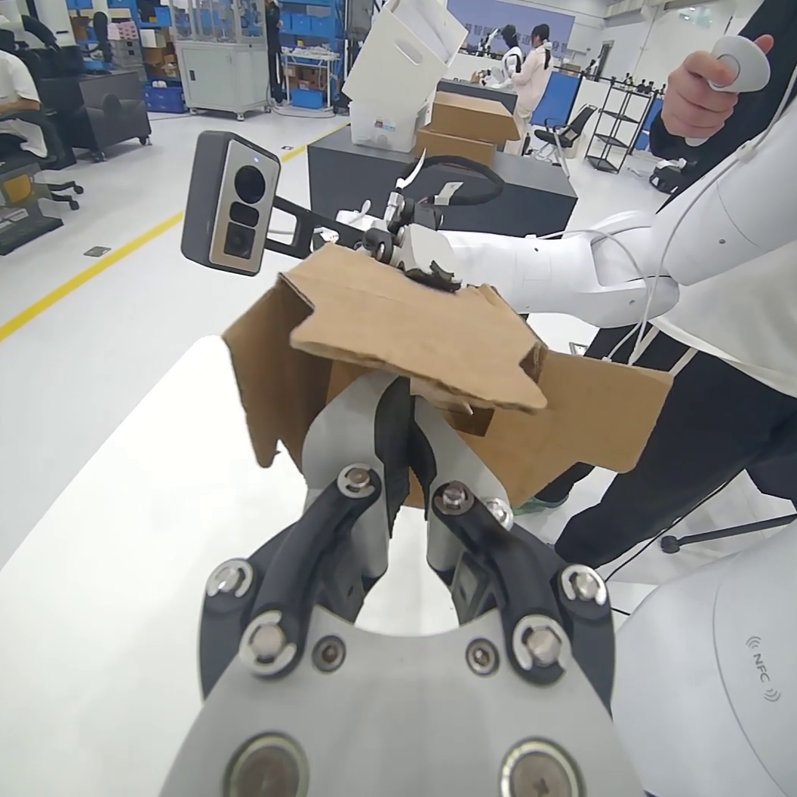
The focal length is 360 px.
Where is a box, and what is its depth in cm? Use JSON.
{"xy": [466, 125], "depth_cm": 91.7}
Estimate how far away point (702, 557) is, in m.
1.278
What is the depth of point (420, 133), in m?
0.937
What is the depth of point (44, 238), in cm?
214.3
